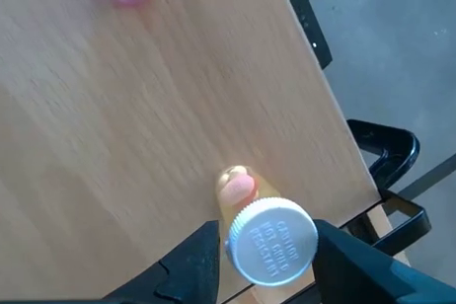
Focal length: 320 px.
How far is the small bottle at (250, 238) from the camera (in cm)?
9.1
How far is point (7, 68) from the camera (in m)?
0.120
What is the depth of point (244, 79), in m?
0.138
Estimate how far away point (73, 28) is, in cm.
12.1
